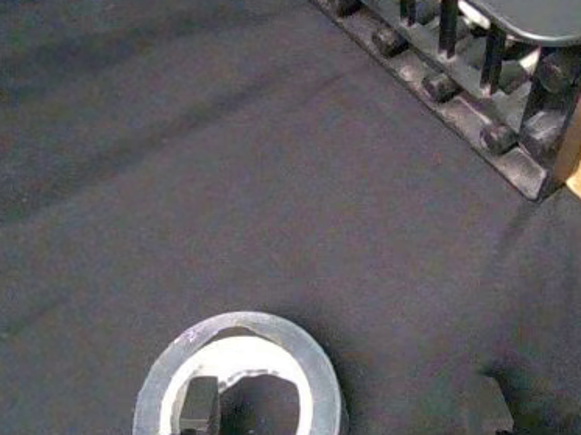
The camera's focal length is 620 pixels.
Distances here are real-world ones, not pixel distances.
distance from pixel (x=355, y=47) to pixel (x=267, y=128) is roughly 5.4 cm
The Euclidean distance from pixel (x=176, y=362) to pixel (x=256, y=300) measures 3.7 cm.
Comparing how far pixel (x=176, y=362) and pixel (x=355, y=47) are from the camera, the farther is pixel (x=355, y=47).
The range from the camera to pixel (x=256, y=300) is 21.2 cm.
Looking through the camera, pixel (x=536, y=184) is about 20.5 cm away.
